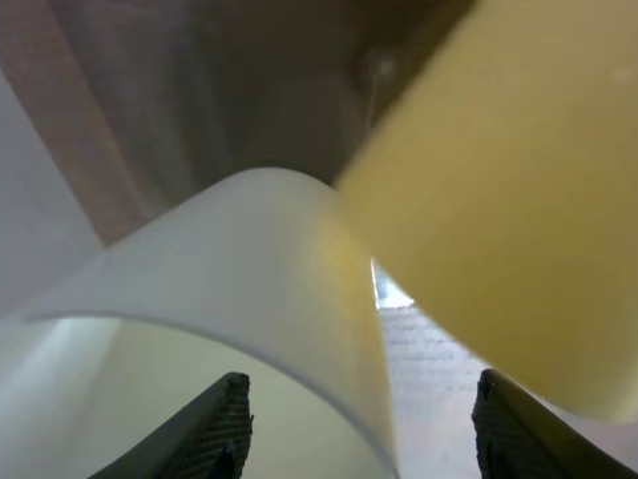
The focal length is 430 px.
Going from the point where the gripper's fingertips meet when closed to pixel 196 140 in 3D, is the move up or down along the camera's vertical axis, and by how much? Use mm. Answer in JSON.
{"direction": "up", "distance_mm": 64}

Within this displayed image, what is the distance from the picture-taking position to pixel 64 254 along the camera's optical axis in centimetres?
16.4

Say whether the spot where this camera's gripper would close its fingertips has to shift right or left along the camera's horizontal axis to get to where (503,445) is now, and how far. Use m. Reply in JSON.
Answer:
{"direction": "right", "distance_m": 0.026}

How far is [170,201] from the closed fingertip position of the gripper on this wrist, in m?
0.088

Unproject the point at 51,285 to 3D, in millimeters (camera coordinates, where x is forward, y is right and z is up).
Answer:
(172, -102, -17)

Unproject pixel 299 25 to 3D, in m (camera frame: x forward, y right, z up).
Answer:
(0.114, -0.005, 0.056)

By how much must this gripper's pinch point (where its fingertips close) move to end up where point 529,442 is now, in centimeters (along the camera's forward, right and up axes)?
(-3.2, 2.5, 0.3)

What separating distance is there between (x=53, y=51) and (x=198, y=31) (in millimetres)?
43

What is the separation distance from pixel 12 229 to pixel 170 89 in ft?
0.276

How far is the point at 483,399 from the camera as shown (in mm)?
87

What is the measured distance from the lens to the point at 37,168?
5.79 inches

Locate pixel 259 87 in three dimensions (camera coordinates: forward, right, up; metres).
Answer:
(0.123, -0.016, 0.043)

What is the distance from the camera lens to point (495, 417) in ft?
0.257

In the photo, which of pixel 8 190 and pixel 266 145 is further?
pixel 8 190

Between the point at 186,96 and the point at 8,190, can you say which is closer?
the point at 186,96

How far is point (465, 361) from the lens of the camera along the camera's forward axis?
0.162m

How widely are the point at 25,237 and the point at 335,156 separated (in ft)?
0.385

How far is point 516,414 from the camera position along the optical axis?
0.226 feet

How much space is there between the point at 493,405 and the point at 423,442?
0.125m

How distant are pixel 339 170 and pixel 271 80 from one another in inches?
1.26

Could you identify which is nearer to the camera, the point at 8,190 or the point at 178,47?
the point at 178,47

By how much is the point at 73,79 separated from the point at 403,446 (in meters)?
0.188

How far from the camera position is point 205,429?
7.2 centimetres

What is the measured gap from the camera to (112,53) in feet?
0.410

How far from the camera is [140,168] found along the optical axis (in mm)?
142
